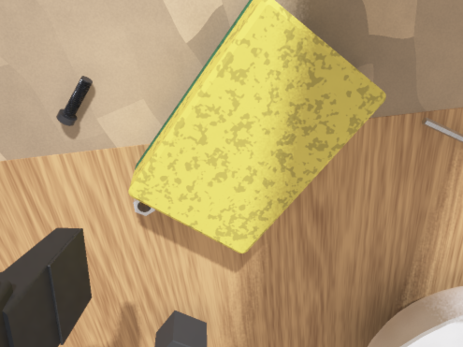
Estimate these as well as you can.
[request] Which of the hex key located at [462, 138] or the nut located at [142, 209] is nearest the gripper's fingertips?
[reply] nut
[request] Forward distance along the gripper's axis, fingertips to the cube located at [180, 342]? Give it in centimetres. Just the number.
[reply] 8.2
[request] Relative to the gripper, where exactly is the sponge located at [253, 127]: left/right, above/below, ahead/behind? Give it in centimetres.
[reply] left by 0.6, then up by 2.8, then forward by 5.6
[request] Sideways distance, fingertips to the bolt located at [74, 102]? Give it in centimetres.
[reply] left by 8.1
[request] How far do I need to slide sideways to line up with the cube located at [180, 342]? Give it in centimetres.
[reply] left by 4.5
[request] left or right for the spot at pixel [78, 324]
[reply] left
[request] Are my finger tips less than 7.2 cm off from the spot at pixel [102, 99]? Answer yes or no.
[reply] no
